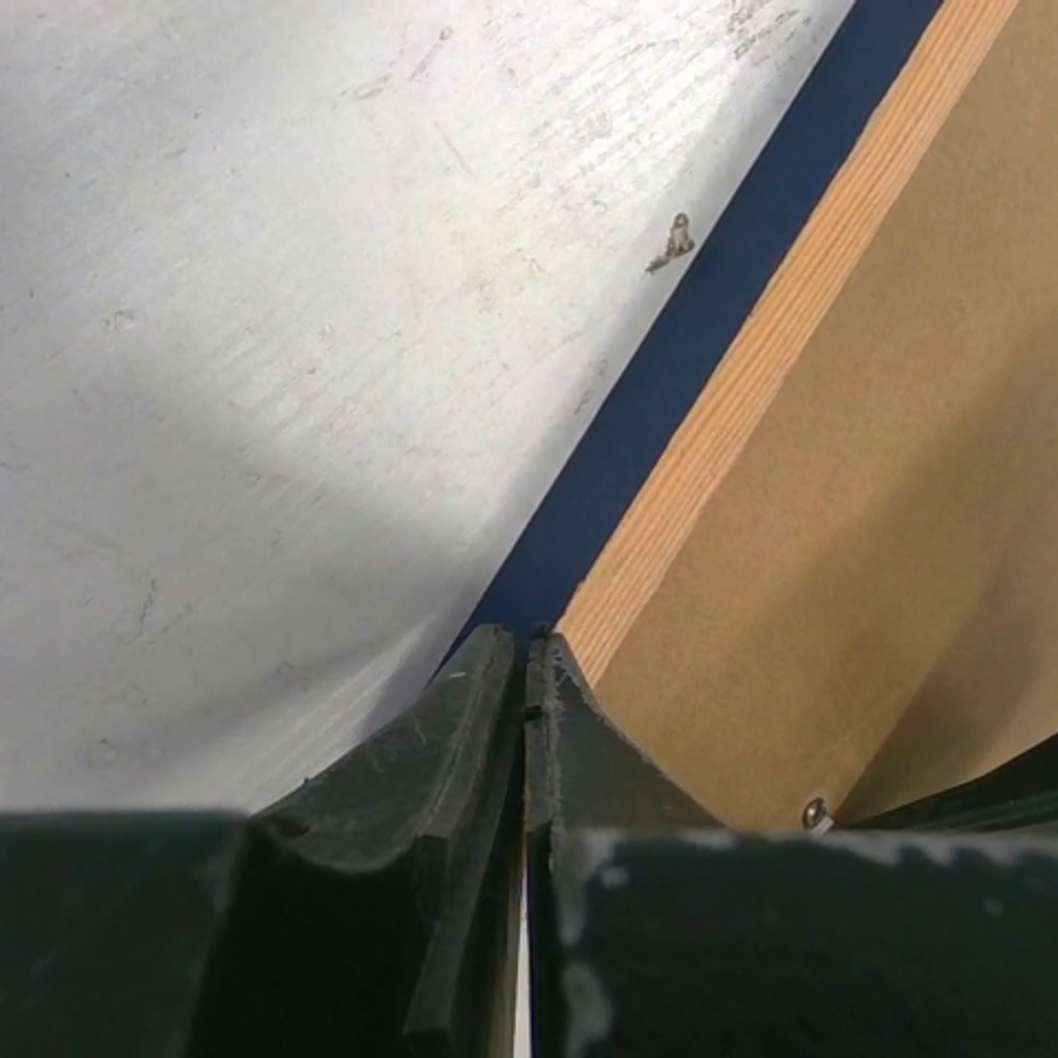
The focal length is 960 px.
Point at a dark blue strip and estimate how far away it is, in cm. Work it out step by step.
Pixel: (655, 391)
Endpoints: (669, 301), (731, 339)
Size in pixels = √((731 - 669)² + (339 - 301)²) = 73 px
True size ≈ 1.3 cm
Depth = focal length · true size / size in pixels = 960 · 1.3 / 73 = 17.1 cm
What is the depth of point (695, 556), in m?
0.180
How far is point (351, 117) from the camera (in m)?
0.124
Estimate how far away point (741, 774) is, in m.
0.213
